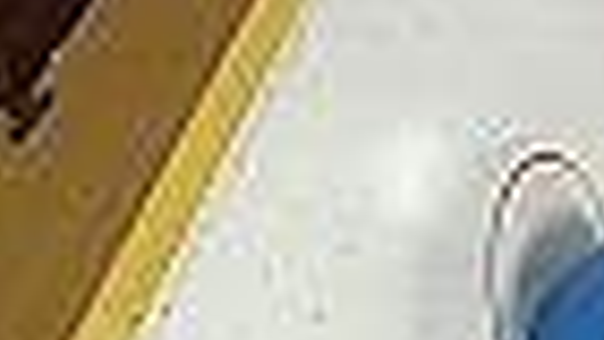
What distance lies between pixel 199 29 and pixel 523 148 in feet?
0.556

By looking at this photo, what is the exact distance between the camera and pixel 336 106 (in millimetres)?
265

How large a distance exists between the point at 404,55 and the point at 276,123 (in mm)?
75

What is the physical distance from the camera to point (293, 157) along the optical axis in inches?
9.75

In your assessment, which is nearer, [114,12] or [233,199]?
[233,199]

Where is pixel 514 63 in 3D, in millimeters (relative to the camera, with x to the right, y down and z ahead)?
(97, -48, 352)

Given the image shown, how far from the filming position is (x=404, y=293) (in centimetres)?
27.4

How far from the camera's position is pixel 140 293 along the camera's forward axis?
0.602 feet

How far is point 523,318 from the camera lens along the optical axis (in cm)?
32.6

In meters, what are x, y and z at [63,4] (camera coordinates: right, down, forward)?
(-0.320, -0.222, 1.109)

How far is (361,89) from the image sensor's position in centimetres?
27.6

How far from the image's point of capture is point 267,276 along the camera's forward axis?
9.14 inches

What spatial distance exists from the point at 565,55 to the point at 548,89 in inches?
1.16

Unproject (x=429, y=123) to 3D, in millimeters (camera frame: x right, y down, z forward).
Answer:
(50, -18, 301)

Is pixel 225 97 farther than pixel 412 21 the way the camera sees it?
No

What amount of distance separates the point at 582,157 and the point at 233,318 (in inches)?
9.37

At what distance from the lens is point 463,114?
0.317 metres

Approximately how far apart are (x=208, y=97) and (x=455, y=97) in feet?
0.452

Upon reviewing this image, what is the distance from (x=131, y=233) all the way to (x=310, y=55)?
0.332ft

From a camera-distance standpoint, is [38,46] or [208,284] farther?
[38,46]

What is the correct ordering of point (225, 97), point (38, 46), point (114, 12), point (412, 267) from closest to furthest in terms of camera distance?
point (225, 97) → point (412, 267) → point (114, 12) → point (38, 46)

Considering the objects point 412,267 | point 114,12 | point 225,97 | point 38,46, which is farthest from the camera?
point 38,46

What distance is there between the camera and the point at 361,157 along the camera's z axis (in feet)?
0.886
